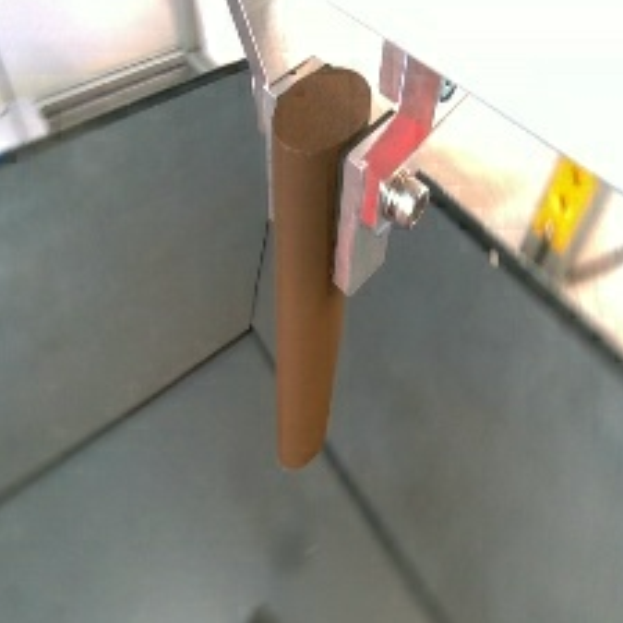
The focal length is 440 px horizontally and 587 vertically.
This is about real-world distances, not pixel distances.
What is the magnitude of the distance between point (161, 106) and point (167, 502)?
30.2 cm

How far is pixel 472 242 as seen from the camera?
0.386 metres

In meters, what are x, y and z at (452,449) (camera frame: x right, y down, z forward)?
(0.120, 0.088, 0.370)

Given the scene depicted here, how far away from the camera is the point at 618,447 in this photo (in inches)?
12.35

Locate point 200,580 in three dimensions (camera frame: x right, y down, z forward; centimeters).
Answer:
(-9.7, 17.6, 37.0)

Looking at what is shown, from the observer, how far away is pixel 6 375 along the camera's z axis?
388mm

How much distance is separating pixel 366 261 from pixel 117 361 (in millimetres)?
372

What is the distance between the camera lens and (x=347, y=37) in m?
0.618

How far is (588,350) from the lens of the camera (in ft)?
1.090

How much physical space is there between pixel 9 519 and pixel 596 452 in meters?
0.496

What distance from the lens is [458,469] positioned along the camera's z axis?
1.201 feet

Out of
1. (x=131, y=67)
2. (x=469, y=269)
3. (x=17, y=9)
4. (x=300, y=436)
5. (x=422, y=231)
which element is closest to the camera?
(x=300, y=436)

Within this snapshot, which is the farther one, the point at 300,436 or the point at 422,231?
the point at 422,231

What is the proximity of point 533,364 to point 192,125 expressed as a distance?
37.3cm

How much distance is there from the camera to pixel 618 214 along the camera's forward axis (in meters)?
0.368

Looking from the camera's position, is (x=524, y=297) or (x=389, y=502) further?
(x=389, y=502)

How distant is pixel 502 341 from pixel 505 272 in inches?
1.78

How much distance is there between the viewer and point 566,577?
319 millimetres

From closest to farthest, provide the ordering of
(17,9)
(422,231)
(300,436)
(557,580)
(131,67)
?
(300,436), (557,580), (422,231), (17,9), (131,67)

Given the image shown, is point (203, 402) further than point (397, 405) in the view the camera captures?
Yes

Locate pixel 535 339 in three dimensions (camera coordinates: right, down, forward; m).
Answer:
(0.179, 0.017, 0.350)

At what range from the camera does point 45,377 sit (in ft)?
1.324

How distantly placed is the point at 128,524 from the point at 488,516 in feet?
1.032
